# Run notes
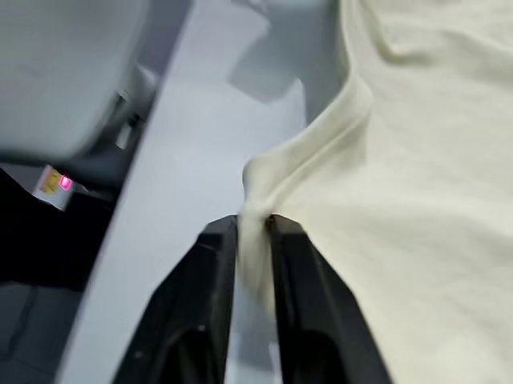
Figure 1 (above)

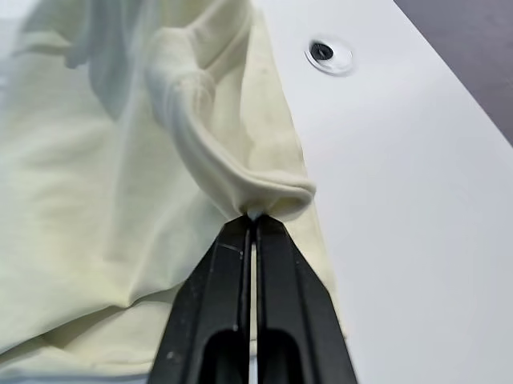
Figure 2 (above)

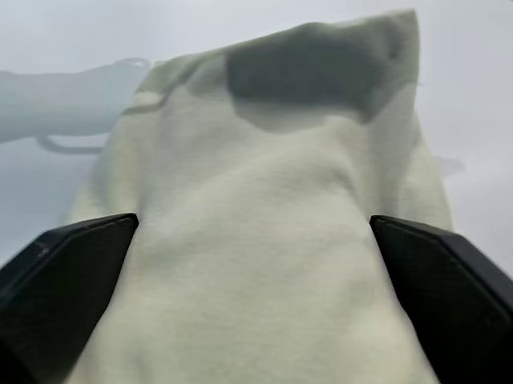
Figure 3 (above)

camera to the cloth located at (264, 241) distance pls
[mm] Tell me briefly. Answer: Roughly 74 millimetres.
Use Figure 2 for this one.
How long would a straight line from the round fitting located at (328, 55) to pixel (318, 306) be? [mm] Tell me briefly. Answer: Just about 276 millimetres.
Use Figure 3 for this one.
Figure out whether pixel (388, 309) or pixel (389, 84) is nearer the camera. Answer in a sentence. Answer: Pixel (388, 309) is closer to the camera.
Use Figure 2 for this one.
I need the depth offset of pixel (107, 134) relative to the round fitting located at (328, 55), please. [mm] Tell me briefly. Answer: Around -80 millimetres, I think.
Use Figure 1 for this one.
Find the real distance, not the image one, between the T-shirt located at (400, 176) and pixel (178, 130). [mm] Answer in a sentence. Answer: That's roughly 136 millimetres.
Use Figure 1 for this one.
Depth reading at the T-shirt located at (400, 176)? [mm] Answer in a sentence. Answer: That's 128 millimetres.
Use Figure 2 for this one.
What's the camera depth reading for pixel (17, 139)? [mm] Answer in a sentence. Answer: It's roughly 163 millimetres from the lens.
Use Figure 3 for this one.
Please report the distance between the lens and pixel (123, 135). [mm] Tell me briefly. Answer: About 109 millimetres.
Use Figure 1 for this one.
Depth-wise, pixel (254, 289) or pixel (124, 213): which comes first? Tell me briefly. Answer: Pixel (254, 289), it seems.
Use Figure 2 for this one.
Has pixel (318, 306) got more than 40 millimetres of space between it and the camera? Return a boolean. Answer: true
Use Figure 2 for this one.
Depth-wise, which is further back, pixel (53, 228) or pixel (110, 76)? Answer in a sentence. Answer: Pixel (110, 76) is deeper.
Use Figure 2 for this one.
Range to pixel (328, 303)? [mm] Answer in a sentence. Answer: That's 61 millimetres.
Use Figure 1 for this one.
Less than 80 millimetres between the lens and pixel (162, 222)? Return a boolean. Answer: false
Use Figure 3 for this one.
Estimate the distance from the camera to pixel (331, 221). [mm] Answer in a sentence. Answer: That's 83 millimetres.
